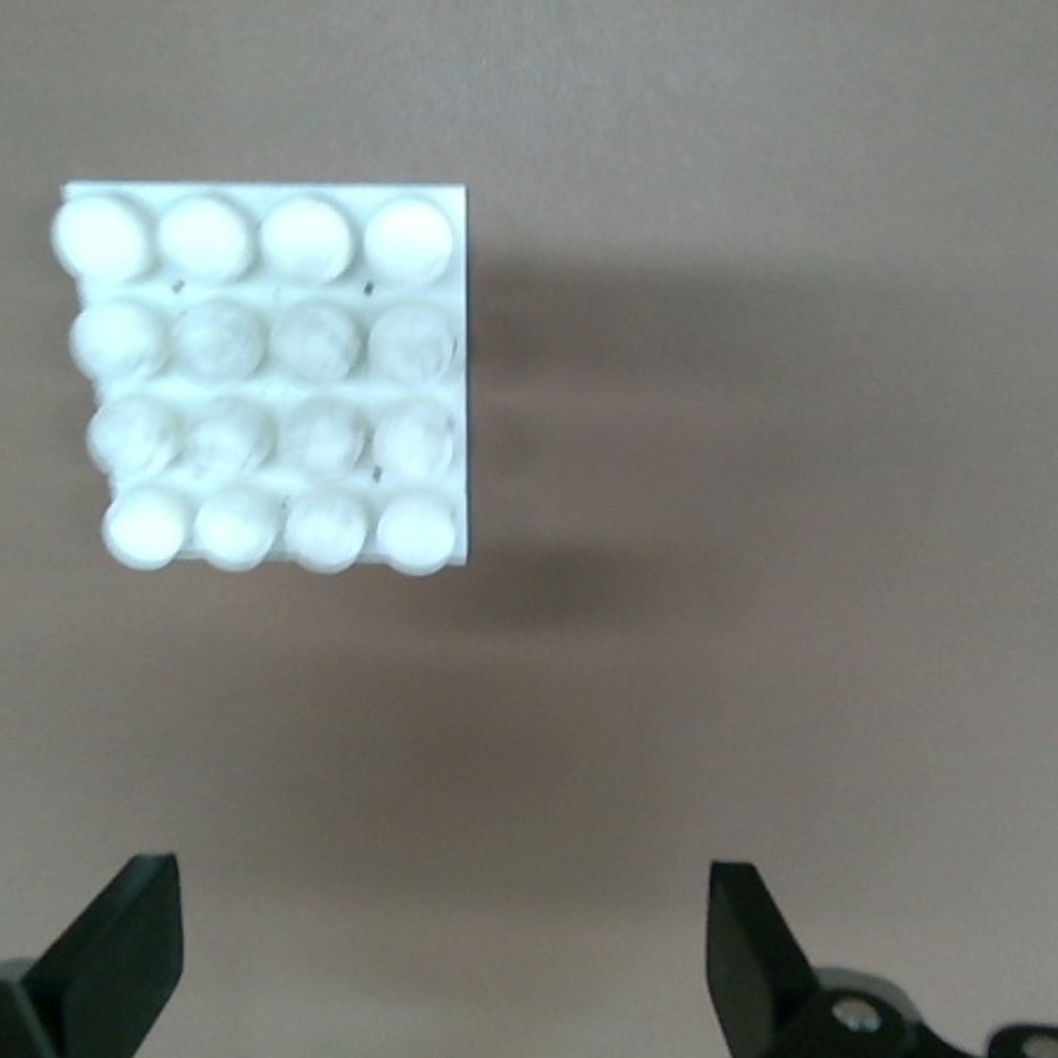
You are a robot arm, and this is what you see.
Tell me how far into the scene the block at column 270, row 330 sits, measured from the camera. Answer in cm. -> approx. 29.3 cm
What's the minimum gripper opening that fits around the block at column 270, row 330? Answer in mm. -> approx. 123 mm
